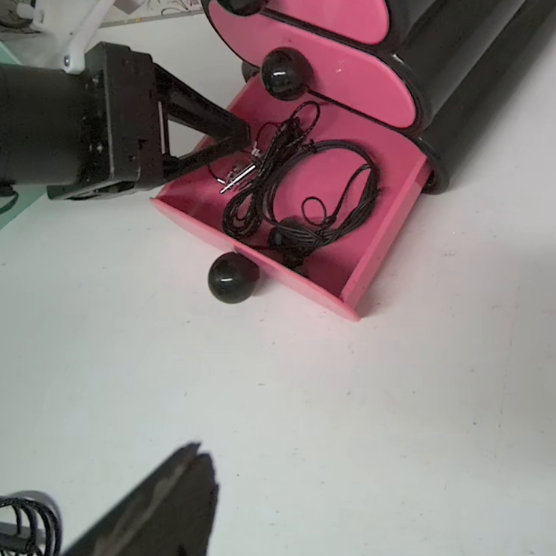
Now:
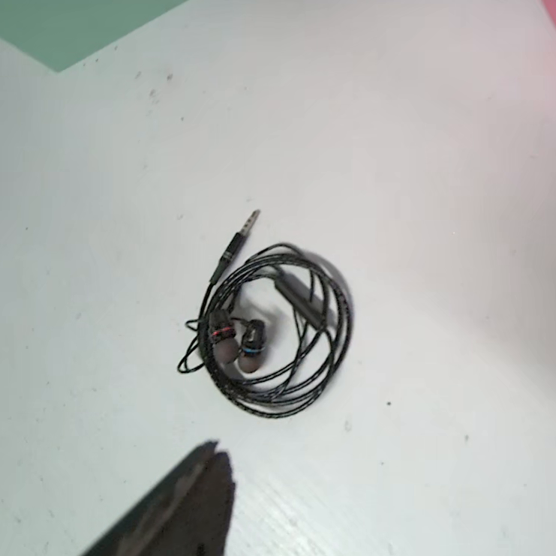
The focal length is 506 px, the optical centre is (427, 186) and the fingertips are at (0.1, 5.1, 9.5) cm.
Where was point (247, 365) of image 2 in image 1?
out of view
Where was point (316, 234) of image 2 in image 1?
[17, 474]
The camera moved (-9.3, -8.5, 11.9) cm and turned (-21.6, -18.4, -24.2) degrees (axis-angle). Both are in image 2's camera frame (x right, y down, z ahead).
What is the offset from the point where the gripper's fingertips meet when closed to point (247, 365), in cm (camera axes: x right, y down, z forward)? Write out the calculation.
Match in image 1: out of view, so can't triangulate
Depth by eye ≈ 24.3 cm
Right of the camera ≈ -8.7 cm
Down from the camera ≈ 8.0 cm
Offset = (right, down, depth) - fingertips = (-8.7, 8.0, 24.3) - (0.1, 5.1, 9.5) = (-8.8, 2.9, 14.8) cm
Between the fingers? no
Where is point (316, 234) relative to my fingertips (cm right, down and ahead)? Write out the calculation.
Match in image 1: (17, 474)
Lens distortion: small, but non-square pixels can throw off triangulation
Depth by eye ≈ 26.6 cm
Right of the camera ≈ -5.9 cm
Down from the camera ≈ 2.3 cm
Offset = (right, down, depth) - fingertips = (-5.9, 2.3, 26.6) - (0.1, 5.1, 9.5) = (-6.0, -2.8, 17.1) cm
Between the fingers? no
